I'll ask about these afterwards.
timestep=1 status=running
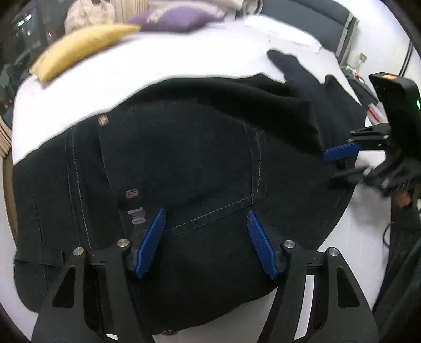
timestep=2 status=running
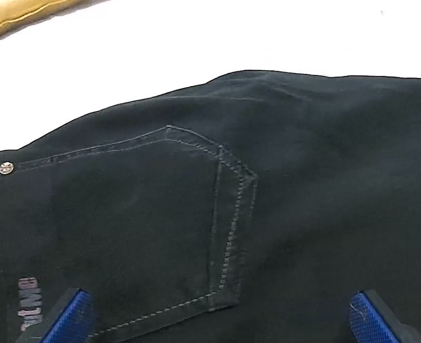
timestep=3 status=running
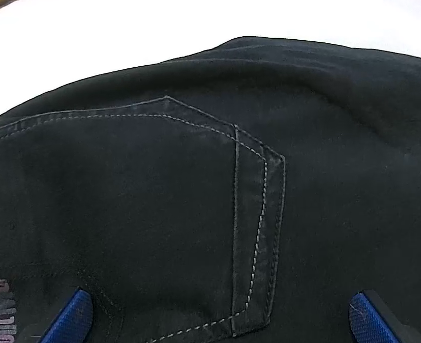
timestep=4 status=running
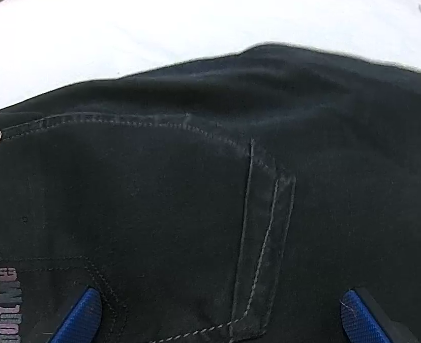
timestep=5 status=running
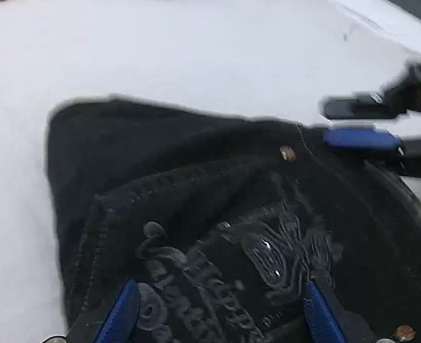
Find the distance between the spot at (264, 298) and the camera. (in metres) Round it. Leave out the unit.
0.12
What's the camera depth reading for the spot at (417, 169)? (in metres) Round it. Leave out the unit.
0.16
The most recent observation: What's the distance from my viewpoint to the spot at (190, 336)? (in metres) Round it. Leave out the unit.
0.11
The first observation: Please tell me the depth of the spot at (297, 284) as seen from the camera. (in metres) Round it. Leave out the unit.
0.05
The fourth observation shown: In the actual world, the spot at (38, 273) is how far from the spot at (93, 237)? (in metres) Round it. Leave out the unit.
0.03
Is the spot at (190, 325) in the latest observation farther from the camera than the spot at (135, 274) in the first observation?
yes
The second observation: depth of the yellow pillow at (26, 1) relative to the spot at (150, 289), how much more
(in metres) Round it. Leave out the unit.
0.36
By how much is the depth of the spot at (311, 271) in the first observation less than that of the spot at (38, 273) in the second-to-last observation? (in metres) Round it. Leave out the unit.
0.05
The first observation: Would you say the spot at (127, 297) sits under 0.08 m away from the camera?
yes
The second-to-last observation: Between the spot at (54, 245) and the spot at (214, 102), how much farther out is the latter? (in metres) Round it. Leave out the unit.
0.06
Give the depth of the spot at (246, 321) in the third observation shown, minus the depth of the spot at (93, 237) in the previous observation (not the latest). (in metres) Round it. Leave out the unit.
-0.02
